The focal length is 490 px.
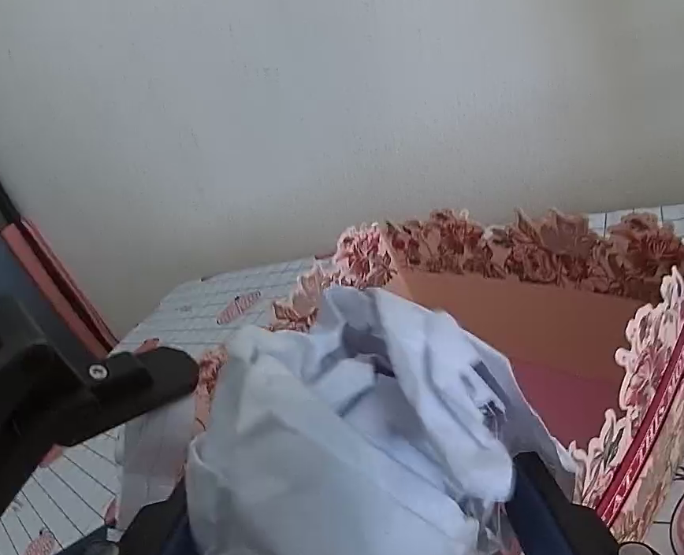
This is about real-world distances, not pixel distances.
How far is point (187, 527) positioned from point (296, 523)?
2.3 centimetres

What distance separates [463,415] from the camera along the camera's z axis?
9.6cm

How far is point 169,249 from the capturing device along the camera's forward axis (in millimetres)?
1026

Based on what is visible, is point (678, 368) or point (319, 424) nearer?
point (319, 424)

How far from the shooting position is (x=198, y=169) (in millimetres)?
808

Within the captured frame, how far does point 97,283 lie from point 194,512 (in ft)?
4.97

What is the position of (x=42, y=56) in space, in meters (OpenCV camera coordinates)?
(-0.664, -0.510, 0.849)

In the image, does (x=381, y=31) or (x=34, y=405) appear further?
(x=381, y=31)

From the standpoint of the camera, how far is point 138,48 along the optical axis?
0.70 metres

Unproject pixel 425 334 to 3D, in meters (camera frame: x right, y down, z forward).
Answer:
(0.018, 0.013, 0.105)

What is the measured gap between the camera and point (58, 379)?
9.9cm

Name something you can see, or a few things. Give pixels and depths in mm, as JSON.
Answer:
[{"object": "crumpled pale blue cloth", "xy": [355, 482], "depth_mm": 82}]

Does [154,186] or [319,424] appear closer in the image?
[319,424]

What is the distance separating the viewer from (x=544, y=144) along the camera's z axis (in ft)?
1.56

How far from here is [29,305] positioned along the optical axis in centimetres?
138.6

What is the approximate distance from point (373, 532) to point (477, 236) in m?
0.23

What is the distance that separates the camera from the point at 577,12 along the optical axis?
37.4 cm

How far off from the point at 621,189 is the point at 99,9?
0.85 m
